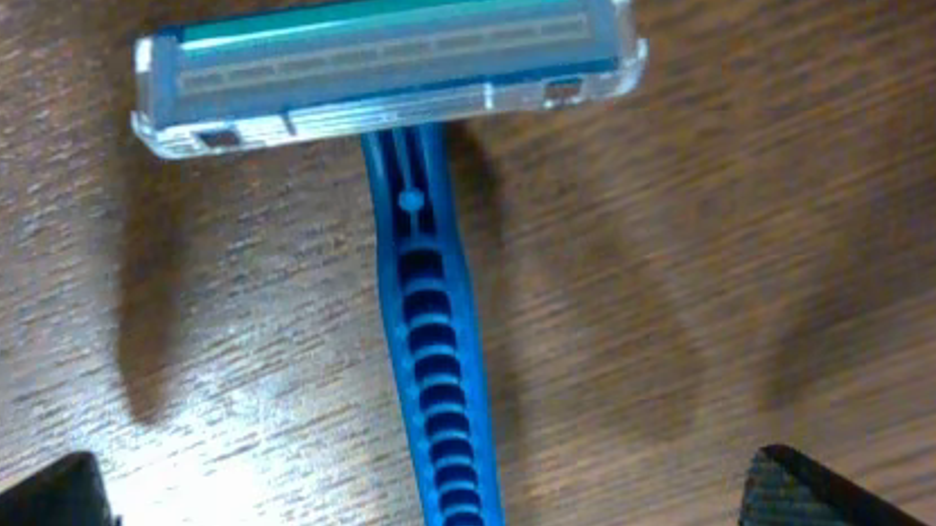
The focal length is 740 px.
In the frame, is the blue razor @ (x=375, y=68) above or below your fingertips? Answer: Above.
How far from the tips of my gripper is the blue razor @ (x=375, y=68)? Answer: 2.3 in.
